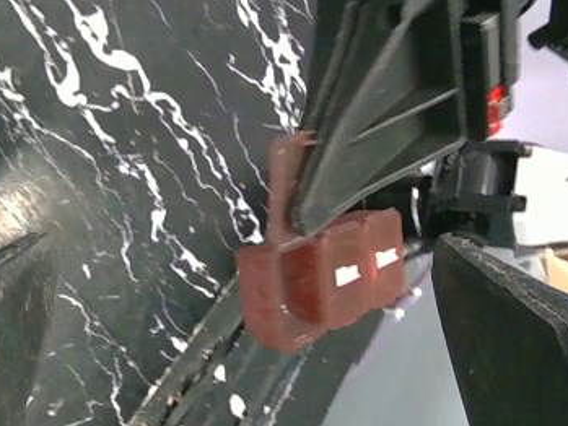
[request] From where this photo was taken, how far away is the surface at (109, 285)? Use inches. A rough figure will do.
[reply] 15 inches.
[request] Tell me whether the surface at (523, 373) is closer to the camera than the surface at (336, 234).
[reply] Yep.
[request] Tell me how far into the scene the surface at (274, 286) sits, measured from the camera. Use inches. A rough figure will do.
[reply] 9 inches.
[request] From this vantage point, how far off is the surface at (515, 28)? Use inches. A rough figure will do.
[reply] 9 inches.
